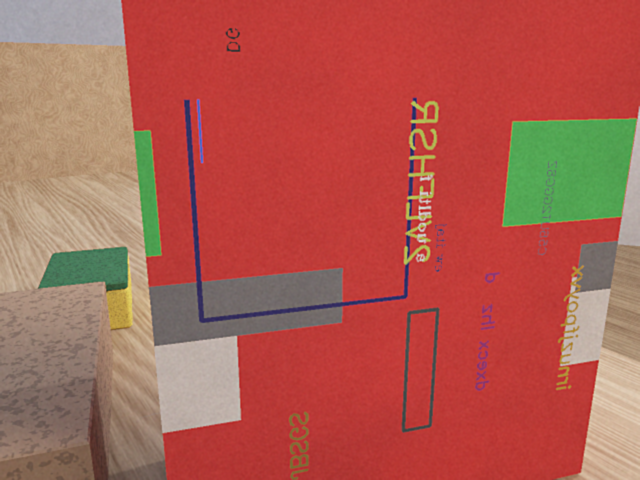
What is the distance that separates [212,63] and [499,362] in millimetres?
149

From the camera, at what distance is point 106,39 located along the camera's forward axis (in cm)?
397.5

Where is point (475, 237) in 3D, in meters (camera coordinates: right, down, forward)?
(0.054, -0.001, 0.190)

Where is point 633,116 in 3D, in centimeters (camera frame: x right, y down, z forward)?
(11.2, -4.4, 19.5)

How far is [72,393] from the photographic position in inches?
8.36

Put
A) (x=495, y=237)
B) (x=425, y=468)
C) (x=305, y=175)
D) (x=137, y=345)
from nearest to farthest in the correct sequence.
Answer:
(x=305, y=175)
(x=495, y=237)
(x=425, y=468)
(x=137, y=345)

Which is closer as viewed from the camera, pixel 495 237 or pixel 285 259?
pixel 285 259

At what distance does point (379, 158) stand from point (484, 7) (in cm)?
5.6

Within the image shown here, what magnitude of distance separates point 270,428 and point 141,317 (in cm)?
23.8

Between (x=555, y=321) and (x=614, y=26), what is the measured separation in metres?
0.107

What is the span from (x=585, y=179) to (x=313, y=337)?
0.113 meters

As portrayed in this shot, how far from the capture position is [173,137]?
0.502 feet

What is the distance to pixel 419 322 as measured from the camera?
0.634 feet

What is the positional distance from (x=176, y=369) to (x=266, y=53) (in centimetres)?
10.0

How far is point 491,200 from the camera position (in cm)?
18.8

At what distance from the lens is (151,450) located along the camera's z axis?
10.02 inches

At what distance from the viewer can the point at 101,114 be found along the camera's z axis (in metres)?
0.988

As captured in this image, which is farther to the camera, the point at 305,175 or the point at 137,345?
the point at 137,345

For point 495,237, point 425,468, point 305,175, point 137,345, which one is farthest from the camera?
point 137,345

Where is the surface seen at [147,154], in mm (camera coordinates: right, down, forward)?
(-48, -24, 152)

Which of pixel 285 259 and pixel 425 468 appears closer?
pixel 285 259

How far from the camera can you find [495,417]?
0.216m

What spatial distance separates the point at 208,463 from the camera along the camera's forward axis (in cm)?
18.5
